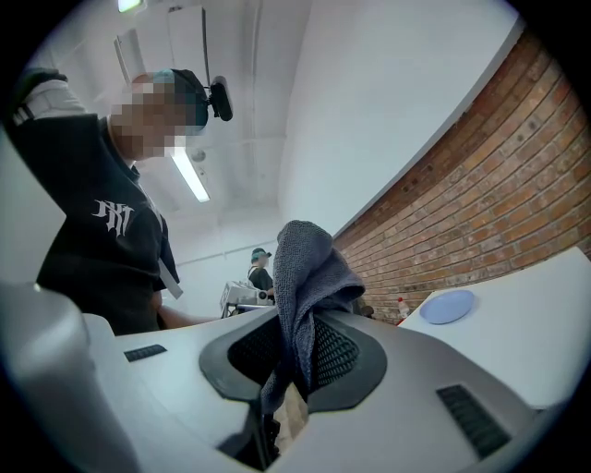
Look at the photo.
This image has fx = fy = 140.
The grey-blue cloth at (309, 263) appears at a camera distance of 0.3 feet.
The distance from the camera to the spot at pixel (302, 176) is 5.9 feet.
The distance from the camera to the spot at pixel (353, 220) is 3.8 feet.
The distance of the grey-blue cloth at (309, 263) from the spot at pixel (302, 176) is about 6.2 feet.
